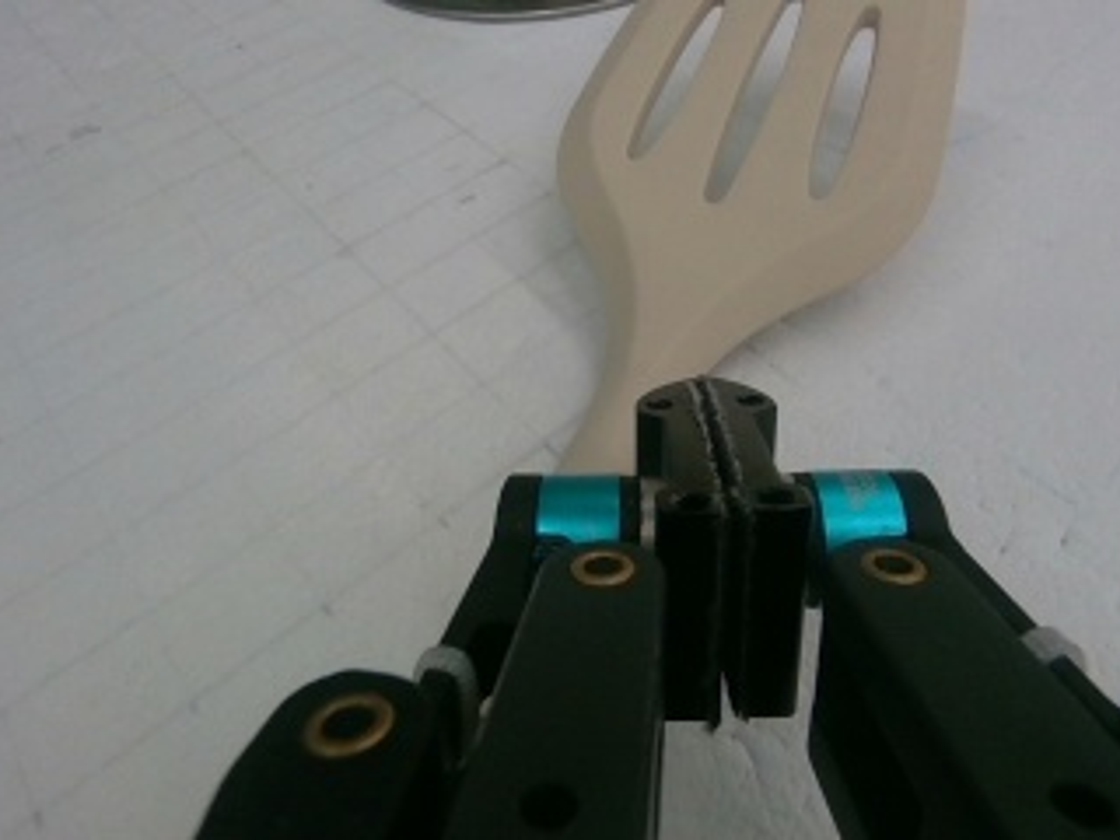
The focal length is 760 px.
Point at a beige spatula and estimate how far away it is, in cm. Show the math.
Position in the image: (715, 260)
Opposite edges: (579, 236), (904, 236)
Span in the image = 904 - 579 = 325 px
Actual span ≈ 6.5 cm
Depth = focal length · actual span / span in the image = 760 · 6.5 / 325 = 15.2 cm
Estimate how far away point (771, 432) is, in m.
0.096
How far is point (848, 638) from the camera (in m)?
0.066
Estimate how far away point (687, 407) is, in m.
0.097
